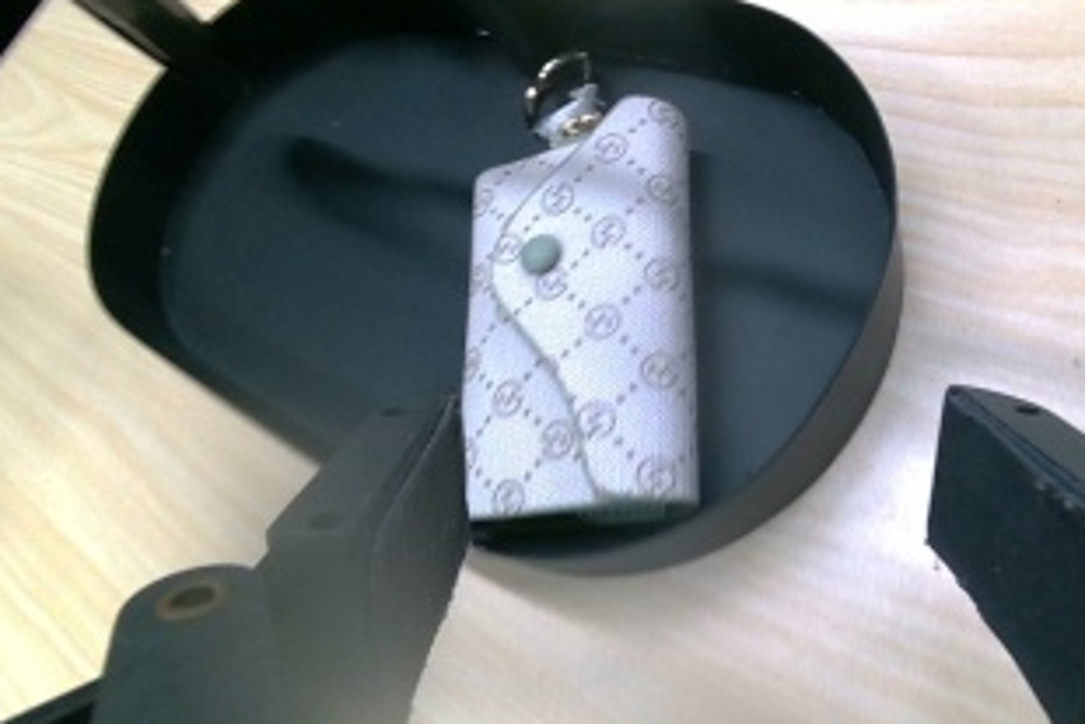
Comparing the grey key pouch at (589, 323) with the black tray at (838, 393), the nearer to the camera is the black tray.
The distance of the grey key pouch at (589, 323) from the black tray at (838, 393) is about 2.4 in.
The breadth of the grey key pouch at (589, 323) is about 2.3 in.
